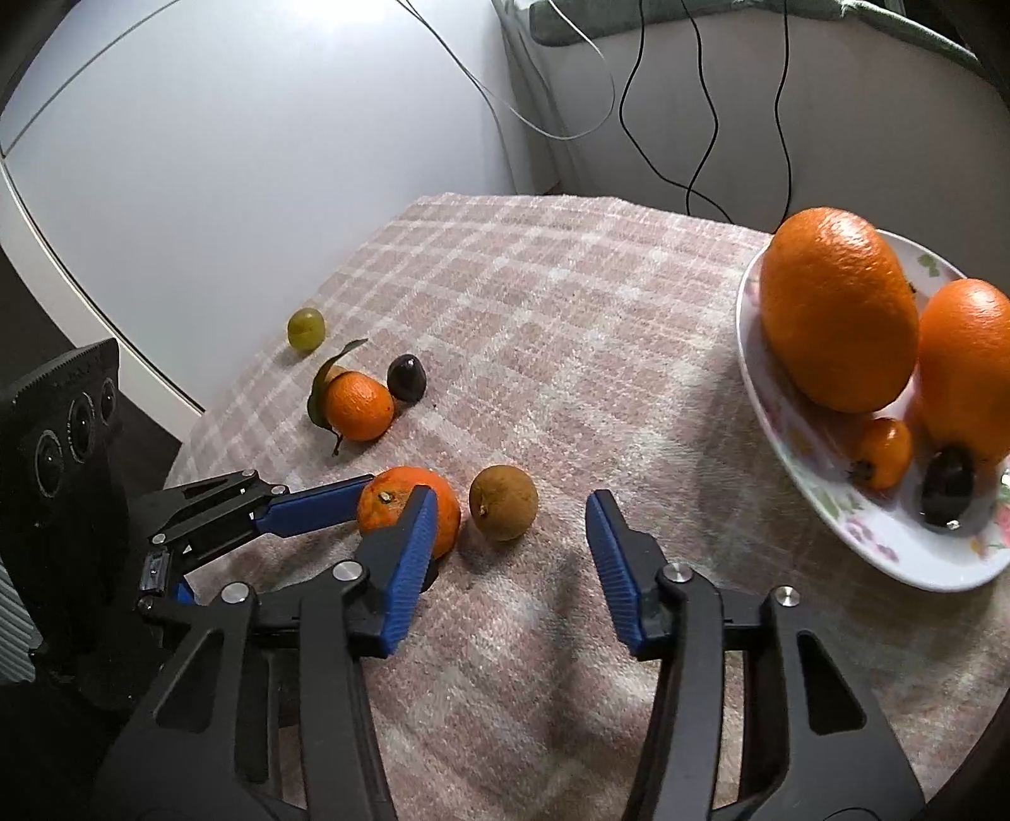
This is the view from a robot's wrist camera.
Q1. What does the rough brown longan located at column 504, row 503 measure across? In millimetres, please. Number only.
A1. 25

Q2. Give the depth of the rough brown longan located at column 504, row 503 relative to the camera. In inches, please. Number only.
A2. 5.1

